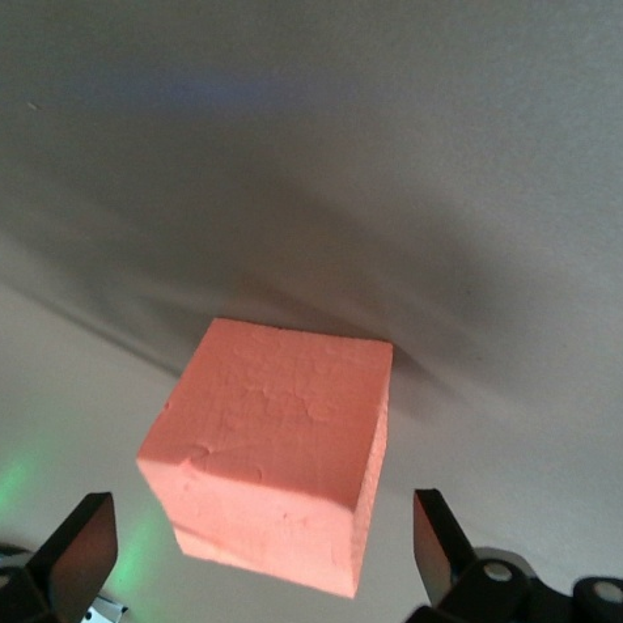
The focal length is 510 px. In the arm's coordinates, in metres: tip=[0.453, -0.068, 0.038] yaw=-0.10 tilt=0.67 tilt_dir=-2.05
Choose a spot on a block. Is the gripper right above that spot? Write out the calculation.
Block: at (259, 458)
Going straight down, the gripper lands at: (265, 500)
Error right in the picture ≈ 0.003 m
Error up in the picture ≈ 0.034 m
Picture right, in the arm's axes = (cos(yaw), sin(yaw)) = (cos(-0.10), sin(-0.10)) = (0.995, -0.100)
Picture up, in the arm's axes = (-sin(yaw), cos(yaw)) = (0.100, 0.995)
Move = error right × picture right + error up × picture up = 0.003 × (0.995, -0.100) + 0.034 × (0.100, 0.995) = (0.006, 0.034) m
Goal = tip + move = (0.453, -0.068) + (0.006, 0.034) = (0.459, -0.034) m
Distance to move = √(0.006² + 0.034²) = 0.035 m
Lined up (within 0.02 m)? 0.035 ≥ 0.02, so no
